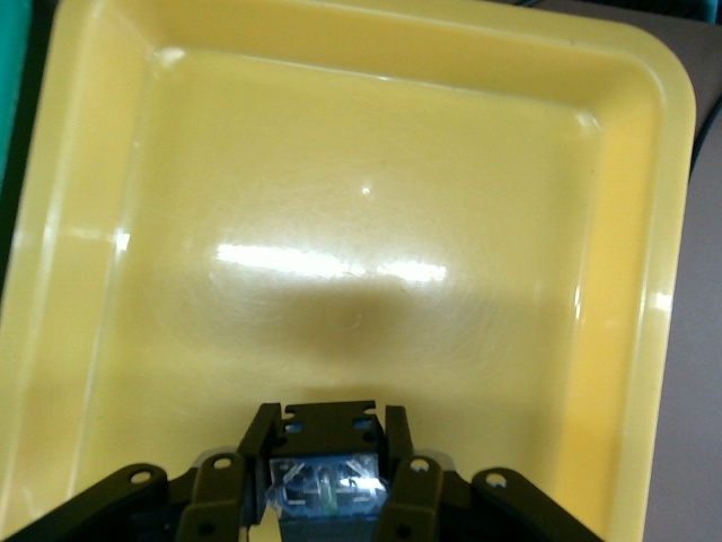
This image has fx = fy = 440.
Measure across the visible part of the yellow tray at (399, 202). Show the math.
Actual size ≈ 26.5 cm
Edges: (11, 264), (673, 272)
Size in pixels = √((673 - 11)² + (272 - 264)²) = 662 px
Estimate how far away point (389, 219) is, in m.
0.201
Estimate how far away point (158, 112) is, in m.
0.199
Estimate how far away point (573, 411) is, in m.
0.197
